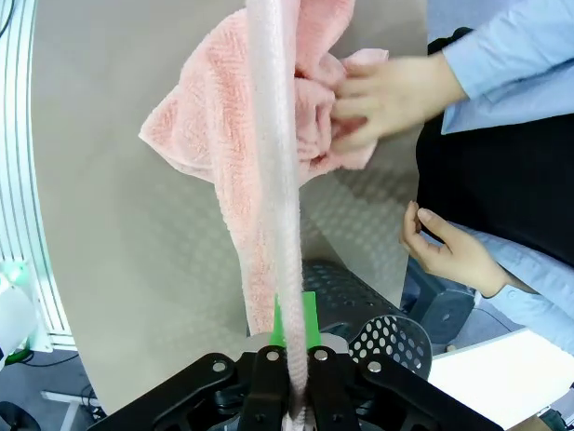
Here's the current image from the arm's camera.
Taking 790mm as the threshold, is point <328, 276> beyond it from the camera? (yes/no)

no

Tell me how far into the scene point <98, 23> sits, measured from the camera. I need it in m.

0.360m

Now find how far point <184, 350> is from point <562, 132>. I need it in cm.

64.4cm

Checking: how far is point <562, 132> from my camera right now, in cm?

28.9cm

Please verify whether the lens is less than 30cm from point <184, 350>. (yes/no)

no

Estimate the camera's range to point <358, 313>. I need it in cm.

32.8cm

